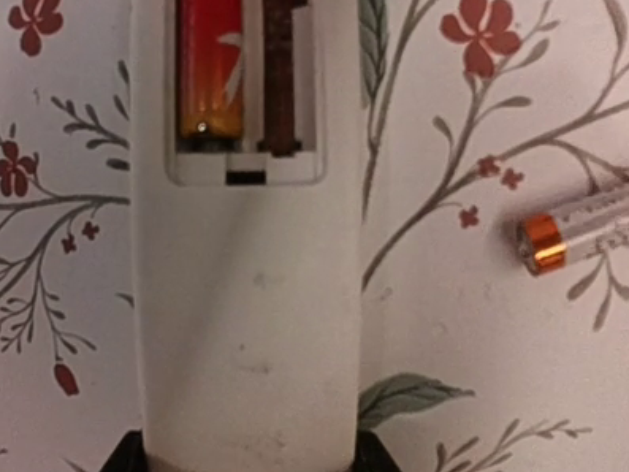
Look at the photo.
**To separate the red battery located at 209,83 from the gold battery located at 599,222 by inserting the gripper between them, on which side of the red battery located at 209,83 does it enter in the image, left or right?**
right

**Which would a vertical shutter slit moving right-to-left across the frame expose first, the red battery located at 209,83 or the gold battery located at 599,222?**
the gold battery

